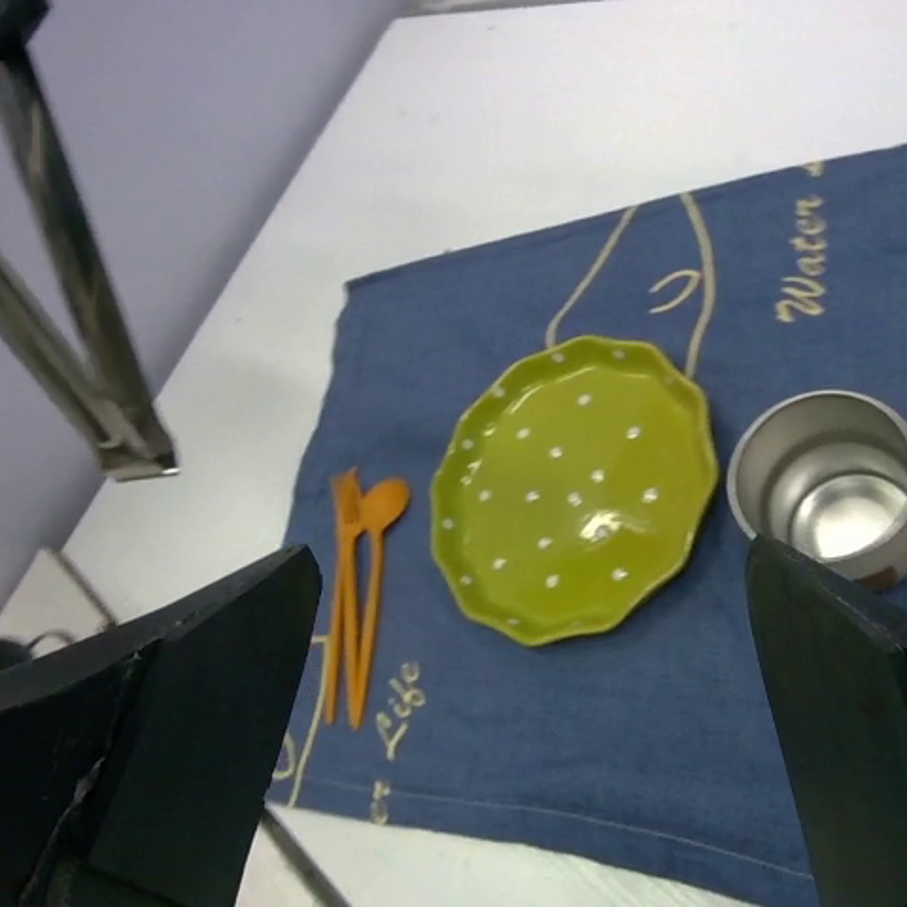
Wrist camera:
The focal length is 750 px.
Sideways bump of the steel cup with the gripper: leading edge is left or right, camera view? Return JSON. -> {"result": "right"}
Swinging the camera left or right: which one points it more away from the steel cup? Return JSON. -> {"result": "left"}
